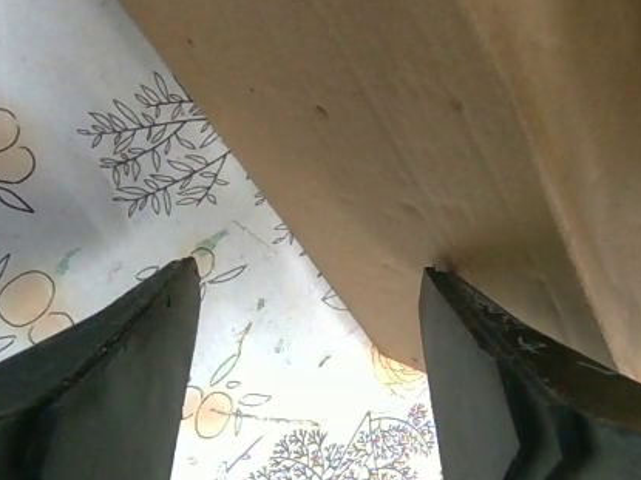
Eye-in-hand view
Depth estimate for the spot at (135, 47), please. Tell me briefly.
151 millimeters, roughly.
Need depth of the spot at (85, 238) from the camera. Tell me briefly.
Close to 151 millimeters.
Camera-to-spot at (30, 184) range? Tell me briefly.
Roughly 142 millimeters from the viewpoint.
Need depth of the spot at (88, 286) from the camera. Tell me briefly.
153 millimeters, roughly.
